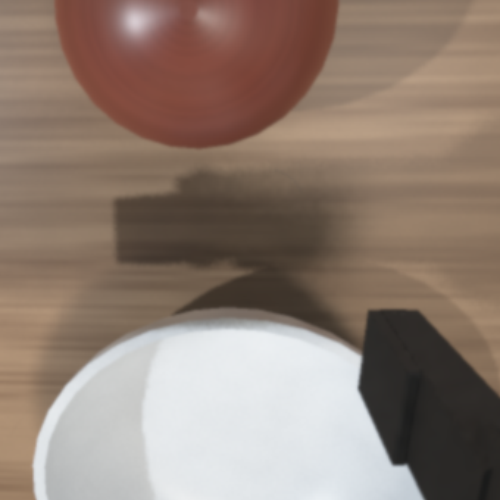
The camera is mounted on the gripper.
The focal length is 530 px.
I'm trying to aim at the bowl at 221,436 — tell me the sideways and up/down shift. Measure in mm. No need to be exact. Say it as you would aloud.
right: twenty millimetres, down: sixty-two millimetres

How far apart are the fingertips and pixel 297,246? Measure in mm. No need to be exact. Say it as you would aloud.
sixty-one millimetres

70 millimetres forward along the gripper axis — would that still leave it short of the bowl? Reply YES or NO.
NO

